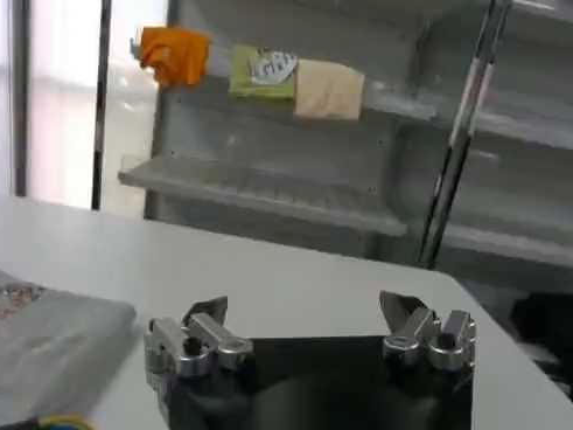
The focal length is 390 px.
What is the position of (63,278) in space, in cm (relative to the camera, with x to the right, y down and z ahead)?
(-24.8, 7.1, 43.3)

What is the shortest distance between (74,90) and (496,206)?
1895 mm

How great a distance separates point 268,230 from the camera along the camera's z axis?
5.203 ft

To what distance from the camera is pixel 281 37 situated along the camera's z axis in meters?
1.46

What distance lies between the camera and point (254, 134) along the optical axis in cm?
151.8

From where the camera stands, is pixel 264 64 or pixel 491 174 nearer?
pixel 264 64

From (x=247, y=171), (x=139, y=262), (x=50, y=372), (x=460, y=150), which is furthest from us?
(x=247, y=171)

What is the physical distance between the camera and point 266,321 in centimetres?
42.5

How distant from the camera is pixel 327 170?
154.7 cm

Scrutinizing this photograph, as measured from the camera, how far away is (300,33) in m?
1.46

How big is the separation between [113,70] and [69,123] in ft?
2.93

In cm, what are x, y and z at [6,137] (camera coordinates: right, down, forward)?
(-130.1, -35.9, 182.4)

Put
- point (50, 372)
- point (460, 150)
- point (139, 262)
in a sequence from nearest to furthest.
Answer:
point (50, 372)
point (139, 262)
point (460, 150)

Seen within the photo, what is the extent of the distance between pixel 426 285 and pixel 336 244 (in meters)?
0.99

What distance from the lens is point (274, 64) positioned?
1.11m

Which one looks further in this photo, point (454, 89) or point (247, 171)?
point (247, 171)

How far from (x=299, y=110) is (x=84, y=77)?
1151mm

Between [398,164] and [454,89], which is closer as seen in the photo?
[454,89]

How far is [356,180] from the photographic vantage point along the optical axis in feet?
5.09

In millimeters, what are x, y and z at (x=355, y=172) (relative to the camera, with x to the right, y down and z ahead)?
(276, -169, 1545)

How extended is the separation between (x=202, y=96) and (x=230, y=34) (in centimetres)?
25.2

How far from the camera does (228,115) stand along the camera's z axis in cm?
150.4

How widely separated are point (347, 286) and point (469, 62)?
802 mm
